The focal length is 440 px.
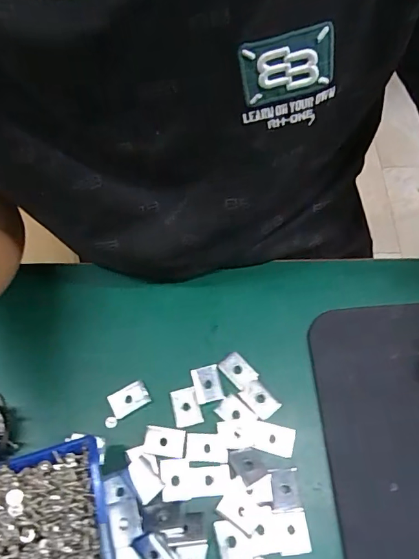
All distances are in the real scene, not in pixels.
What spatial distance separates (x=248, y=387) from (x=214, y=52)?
0.232 m

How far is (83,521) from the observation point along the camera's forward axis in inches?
10.42

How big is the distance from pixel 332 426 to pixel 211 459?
9.2 cm

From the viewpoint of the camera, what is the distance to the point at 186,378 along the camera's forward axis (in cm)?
34.4

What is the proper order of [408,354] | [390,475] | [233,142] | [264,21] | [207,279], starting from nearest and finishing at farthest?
[264,21] → [233,142] → [390,475] → [408,354] → [207,279]

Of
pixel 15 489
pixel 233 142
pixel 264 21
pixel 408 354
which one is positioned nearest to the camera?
pixel 264 21

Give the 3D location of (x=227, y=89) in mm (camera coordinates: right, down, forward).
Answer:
(9, -97, 225)

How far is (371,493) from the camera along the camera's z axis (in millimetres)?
303

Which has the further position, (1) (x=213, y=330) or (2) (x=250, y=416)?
(1) (x=213, y=330)

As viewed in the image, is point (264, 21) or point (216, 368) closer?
point (264, 21)

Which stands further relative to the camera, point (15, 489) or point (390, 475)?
point (390, 475)

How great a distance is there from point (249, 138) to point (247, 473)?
8.77 inches

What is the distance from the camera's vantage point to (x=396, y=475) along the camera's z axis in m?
0.306

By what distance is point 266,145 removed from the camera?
0.251 metres

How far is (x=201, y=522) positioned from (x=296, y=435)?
0.089 metres

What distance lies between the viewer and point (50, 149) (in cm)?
25.9

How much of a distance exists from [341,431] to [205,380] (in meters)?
0.108

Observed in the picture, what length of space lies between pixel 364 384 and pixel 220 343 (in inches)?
4.55

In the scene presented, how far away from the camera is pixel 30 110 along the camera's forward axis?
0.235 m

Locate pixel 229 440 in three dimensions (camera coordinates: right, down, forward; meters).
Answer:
(0.014, 0.117, 0.318)

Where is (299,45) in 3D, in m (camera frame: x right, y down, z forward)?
(0.043, -0.110, 0.207)

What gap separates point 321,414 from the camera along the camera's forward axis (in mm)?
329

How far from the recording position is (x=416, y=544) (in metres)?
0.285
